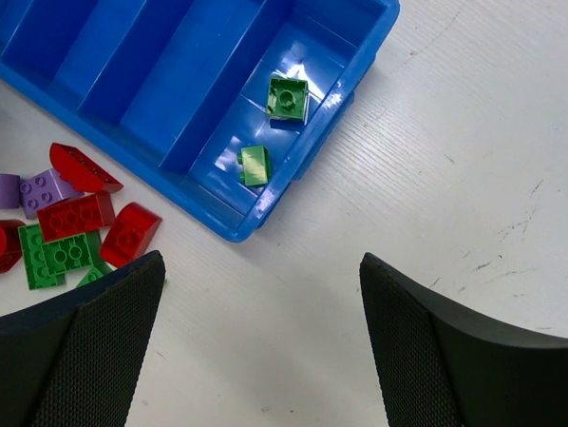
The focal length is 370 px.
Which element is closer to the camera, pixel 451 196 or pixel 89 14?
pixel 451 196

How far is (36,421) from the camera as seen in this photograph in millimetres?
72

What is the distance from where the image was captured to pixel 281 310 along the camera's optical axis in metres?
0.34

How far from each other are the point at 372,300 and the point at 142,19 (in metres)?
0.28

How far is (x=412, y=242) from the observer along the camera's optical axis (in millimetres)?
329

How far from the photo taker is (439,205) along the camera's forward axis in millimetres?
326

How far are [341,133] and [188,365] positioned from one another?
26.1cm

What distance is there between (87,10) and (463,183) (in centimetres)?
37.8

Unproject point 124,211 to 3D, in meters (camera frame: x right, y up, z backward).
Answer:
(-0.145, 0.002, -0.334)

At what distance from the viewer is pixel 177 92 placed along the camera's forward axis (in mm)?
343

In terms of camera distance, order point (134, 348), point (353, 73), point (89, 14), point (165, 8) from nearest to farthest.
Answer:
point (134, 348) < point (353, 73) < point (165, 8) < point (89, 14)

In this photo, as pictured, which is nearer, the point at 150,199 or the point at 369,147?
the point at 369,147

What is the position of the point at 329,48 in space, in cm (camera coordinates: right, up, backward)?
(4.0, 14.5, -32.8)

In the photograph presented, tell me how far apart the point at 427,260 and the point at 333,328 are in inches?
4.08

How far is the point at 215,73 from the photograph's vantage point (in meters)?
0.34

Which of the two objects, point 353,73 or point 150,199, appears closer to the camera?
point 353,73

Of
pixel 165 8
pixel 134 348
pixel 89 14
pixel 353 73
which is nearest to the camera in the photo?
pixel 134 348

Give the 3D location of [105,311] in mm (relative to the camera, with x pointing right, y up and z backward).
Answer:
(-48, -26, -98)

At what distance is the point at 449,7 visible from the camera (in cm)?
32.3

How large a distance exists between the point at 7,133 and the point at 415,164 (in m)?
0.40

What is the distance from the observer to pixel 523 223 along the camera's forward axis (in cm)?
32.0

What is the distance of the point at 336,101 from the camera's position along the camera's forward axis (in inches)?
9.93

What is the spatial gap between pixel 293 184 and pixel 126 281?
23.9cm
